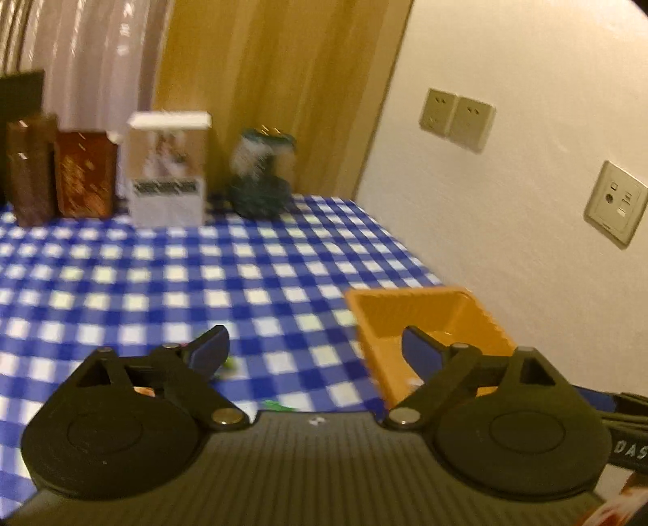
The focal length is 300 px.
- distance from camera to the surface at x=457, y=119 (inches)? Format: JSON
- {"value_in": 18.6}
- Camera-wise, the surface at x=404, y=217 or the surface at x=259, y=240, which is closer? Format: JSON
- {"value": "surface at x=259, y=240"}
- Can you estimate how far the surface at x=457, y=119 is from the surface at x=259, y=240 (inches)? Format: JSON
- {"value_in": 16.7}
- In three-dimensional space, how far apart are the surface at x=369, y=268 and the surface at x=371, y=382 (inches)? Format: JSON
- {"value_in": 9.5}
